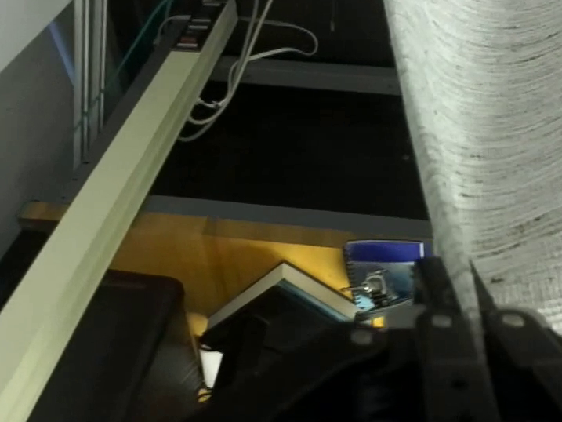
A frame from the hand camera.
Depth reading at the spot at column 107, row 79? 1.52 m
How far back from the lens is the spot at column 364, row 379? 0.12 m
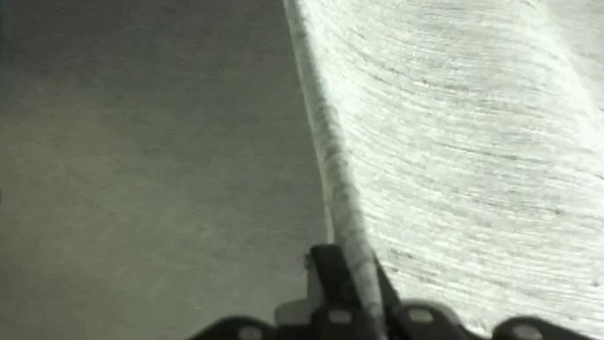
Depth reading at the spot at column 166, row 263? 2.12 m
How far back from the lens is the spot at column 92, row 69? 1.55 m
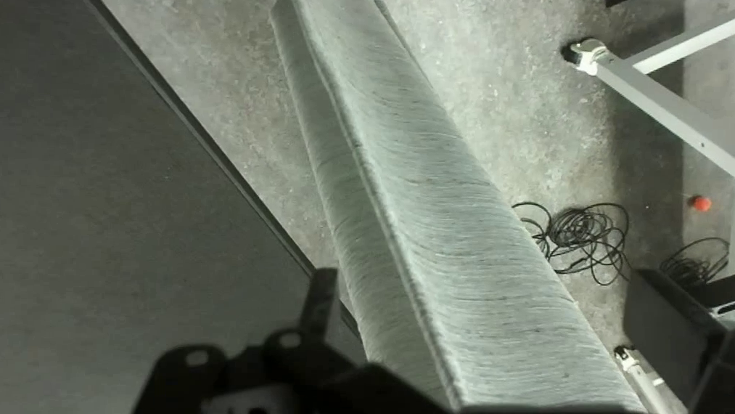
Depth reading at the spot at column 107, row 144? 1.36 m
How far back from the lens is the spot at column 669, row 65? 1.52 m
